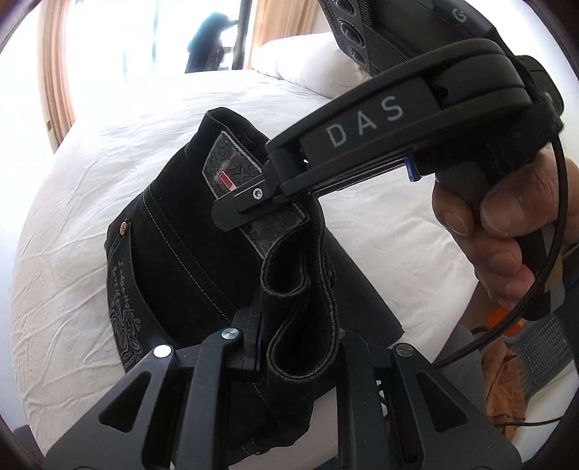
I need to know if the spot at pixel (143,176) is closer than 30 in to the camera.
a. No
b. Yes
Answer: b
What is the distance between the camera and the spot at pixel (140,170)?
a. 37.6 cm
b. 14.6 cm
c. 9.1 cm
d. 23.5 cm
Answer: a
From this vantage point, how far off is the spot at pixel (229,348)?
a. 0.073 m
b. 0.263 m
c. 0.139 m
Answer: a
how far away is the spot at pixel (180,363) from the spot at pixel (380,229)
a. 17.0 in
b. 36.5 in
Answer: a
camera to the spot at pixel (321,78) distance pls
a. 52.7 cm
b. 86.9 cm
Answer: b
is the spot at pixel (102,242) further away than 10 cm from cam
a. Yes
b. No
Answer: a
